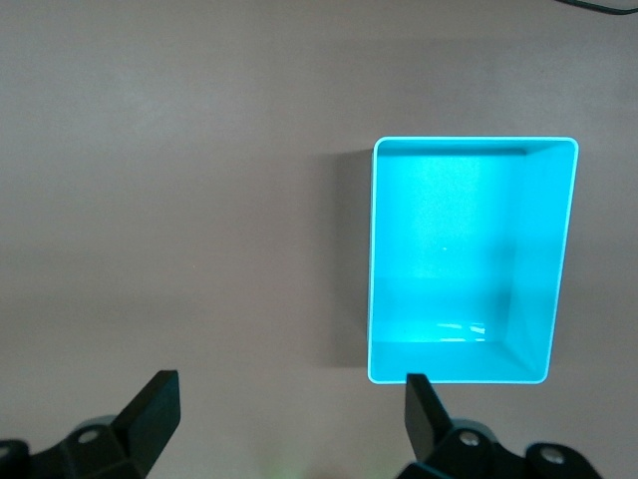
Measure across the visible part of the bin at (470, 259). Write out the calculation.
Physical size ~ 25.2 cm
Edge pixels: (370, 258), (563, 262)
Apparent size = sqrt((563 - 370)**2 + (262 - 258)**2) = 193 px
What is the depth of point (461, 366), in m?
0.540
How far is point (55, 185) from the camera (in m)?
0.567
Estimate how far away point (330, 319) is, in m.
0.599
